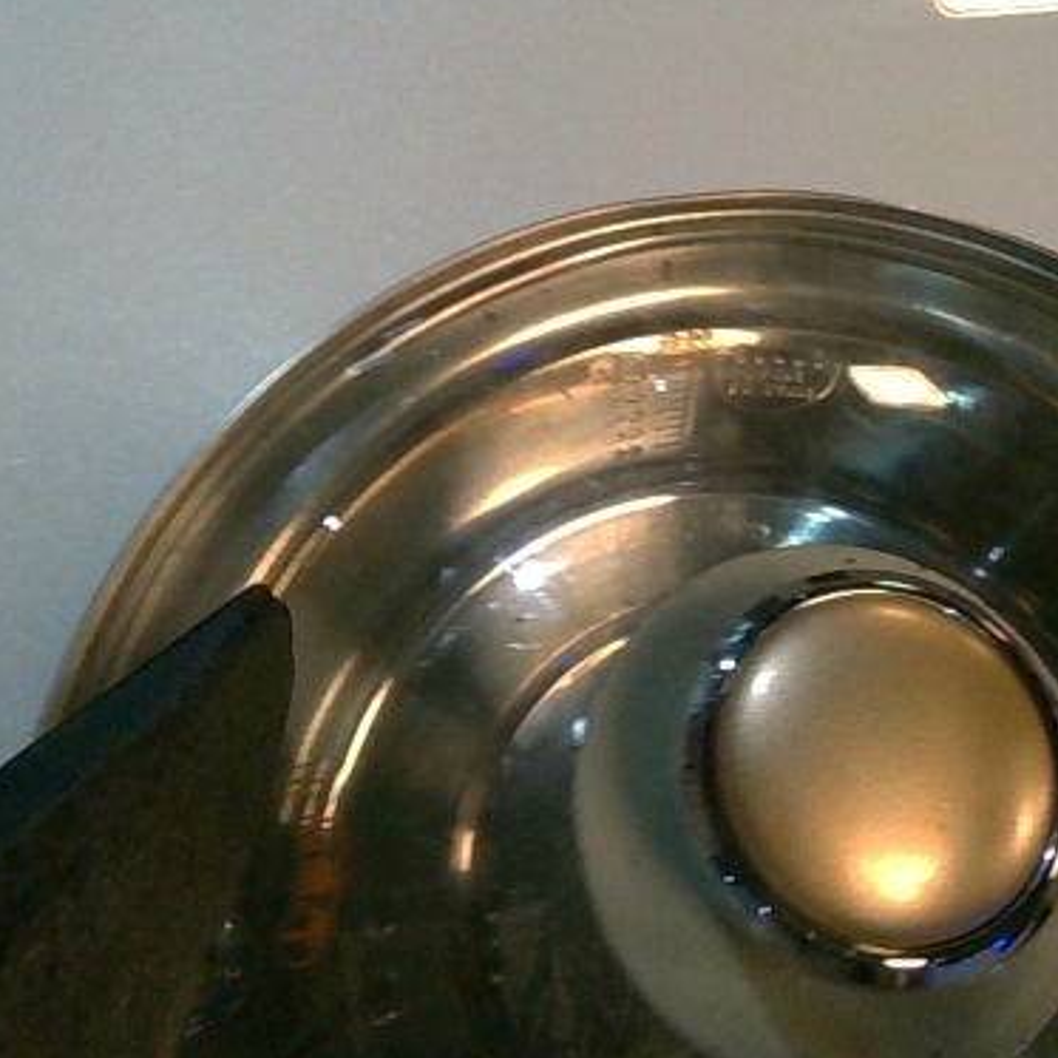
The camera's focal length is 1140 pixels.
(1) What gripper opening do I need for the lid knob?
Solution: Approx. 3.9 centimeters.
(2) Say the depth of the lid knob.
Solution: Approx. 12.6 centimeters.
